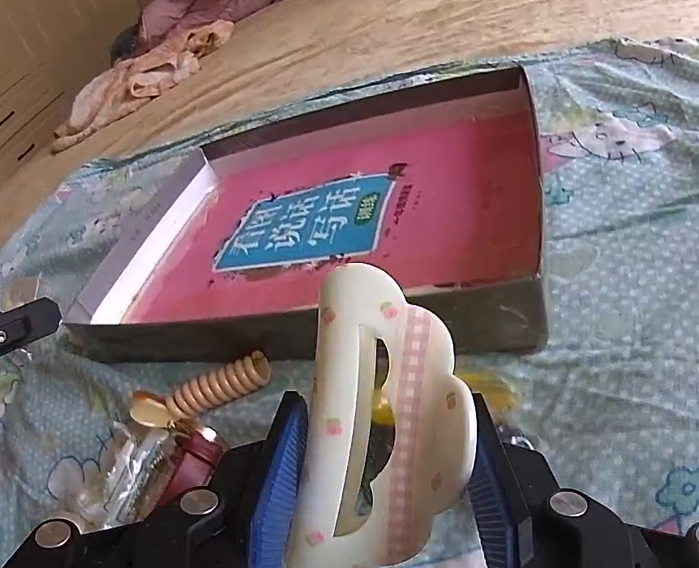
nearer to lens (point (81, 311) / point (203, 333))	point (203, 333)
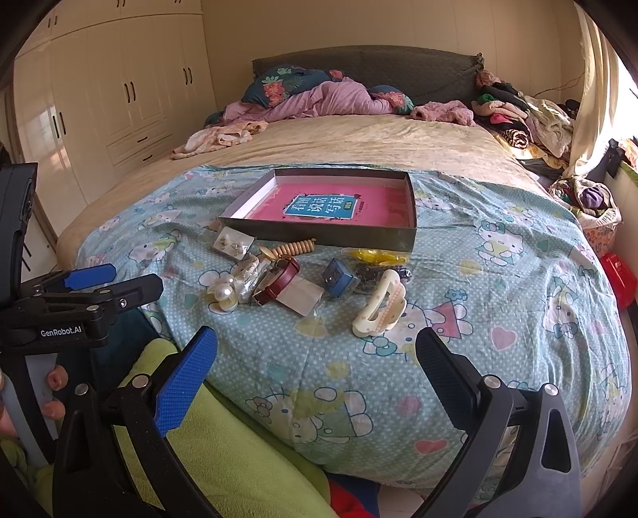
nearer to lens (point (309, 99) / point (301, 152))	point (301, 152)
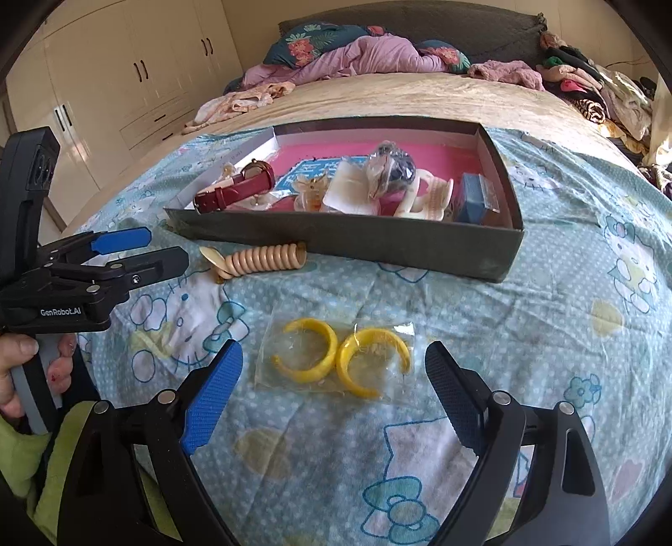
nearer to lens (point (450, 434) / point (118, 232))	point (450, 434)
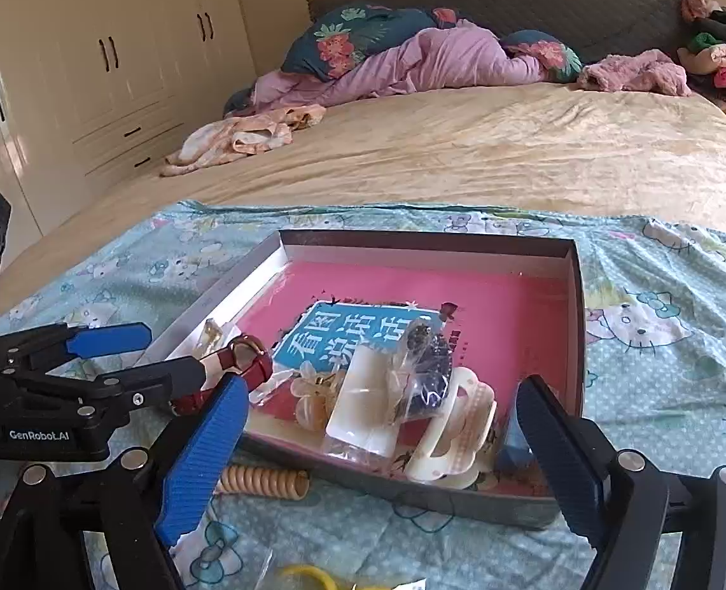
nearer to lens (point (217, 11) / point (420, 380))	point (420, 380)
